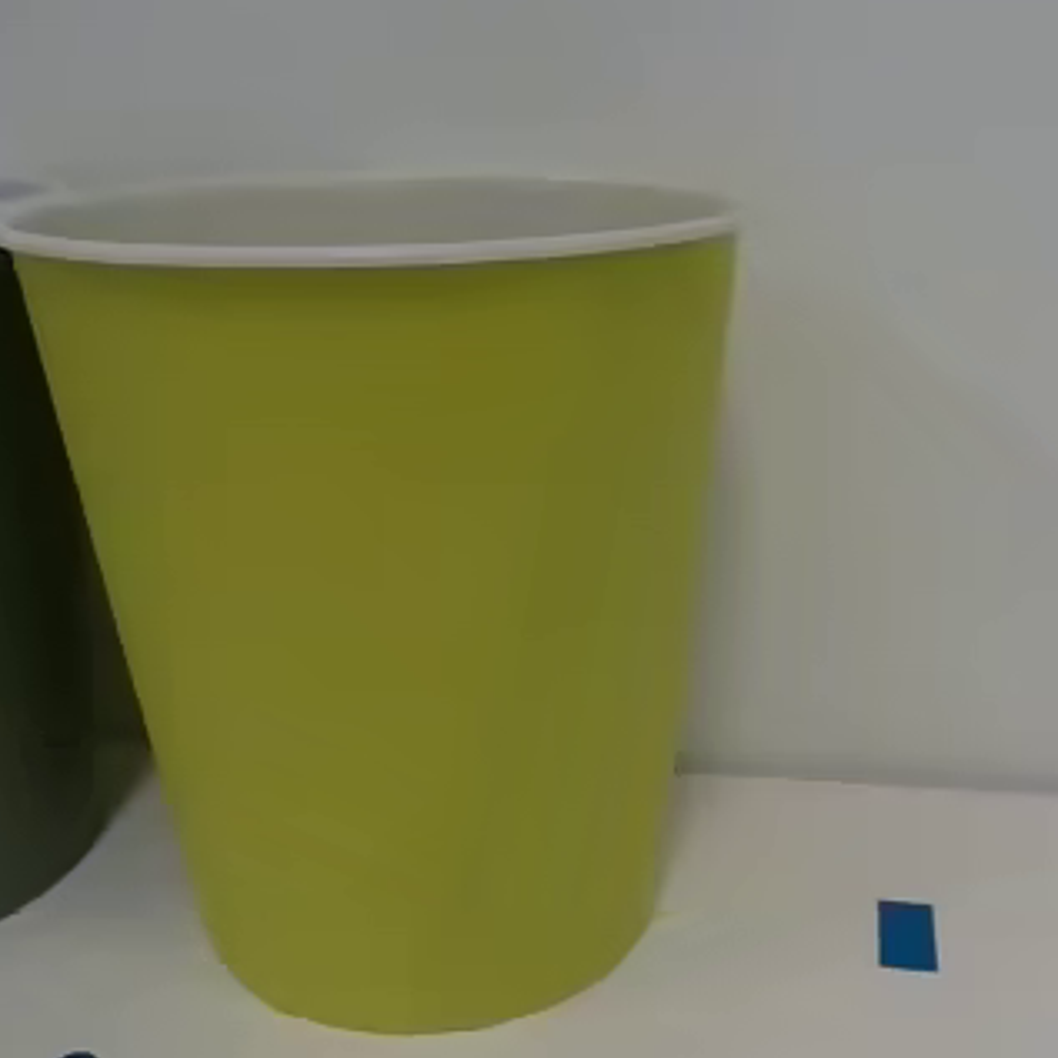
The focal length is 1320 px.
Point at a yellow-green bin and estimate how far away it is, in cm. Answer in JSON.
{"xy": [402, 569], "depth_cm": 31.6}
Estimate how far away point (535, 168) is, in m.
0.45
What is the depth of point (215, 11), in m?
0.45
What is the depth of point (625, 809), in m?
0.40
